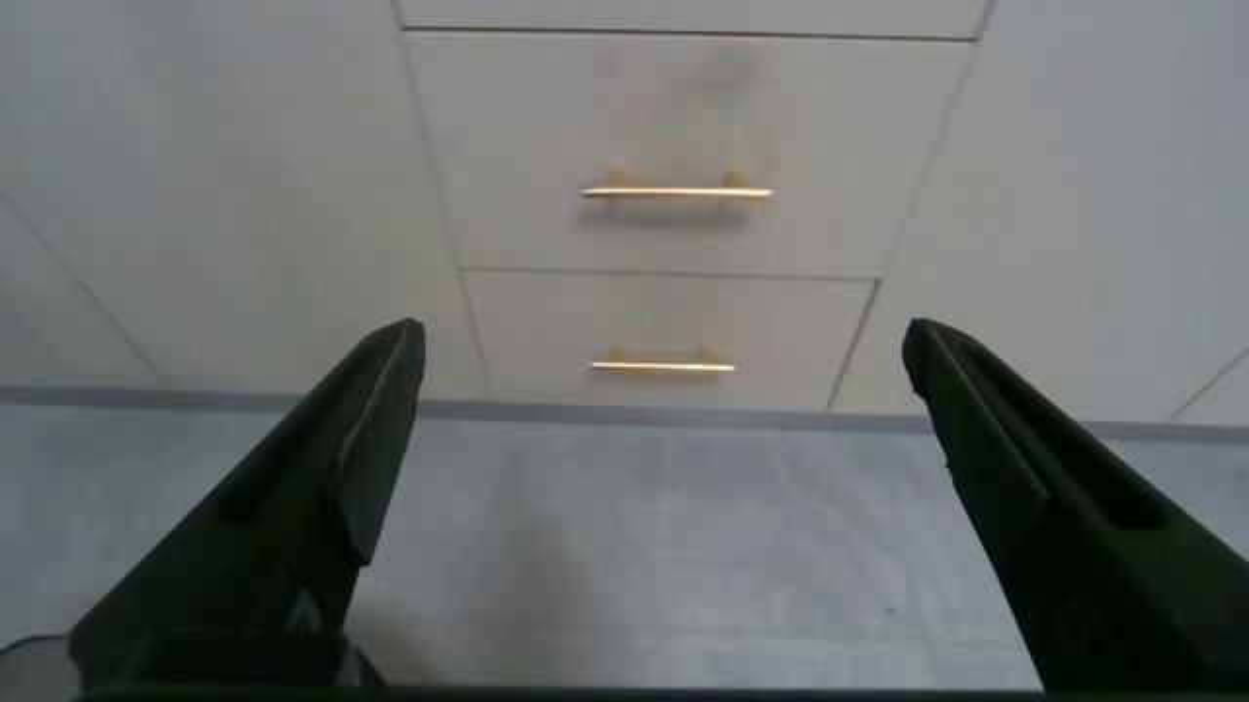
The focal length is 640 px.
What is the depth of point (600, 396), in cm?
80.0
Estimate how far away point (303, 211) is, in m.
0.585
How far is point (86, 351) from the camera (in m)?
0.776
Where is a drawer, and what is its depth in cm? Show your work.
Location: (777, 324)
Endpoints: (481, 335), (849, 346)
Apparent size = sqrt((849 - 481)**2 + (346 - 335)**2) = 368 px
True size ~ 40.9 cm
Depth = focal length * true size / apparent size = 640 * 40.9 / 368 = 71.1 cm
